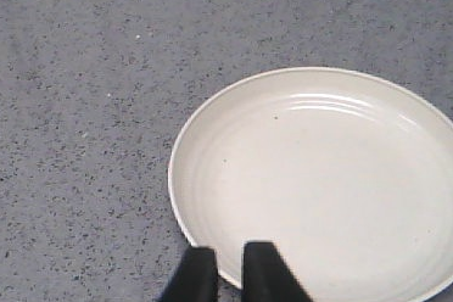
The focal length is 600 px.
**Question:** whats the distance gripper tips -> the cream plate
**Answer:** 0.297 m.

